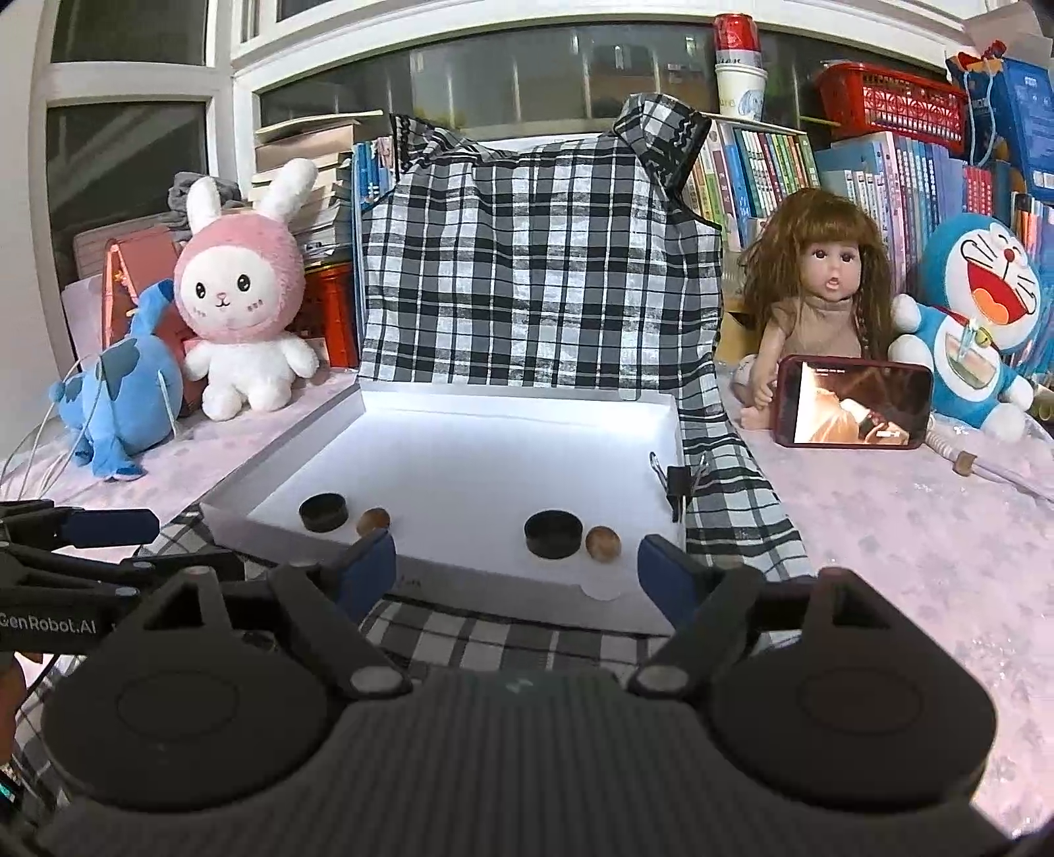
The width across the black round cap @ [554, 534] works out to 0.033 meters.
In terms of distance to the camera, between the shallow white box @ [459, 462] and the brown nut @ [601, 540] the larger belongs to the shallow white box.
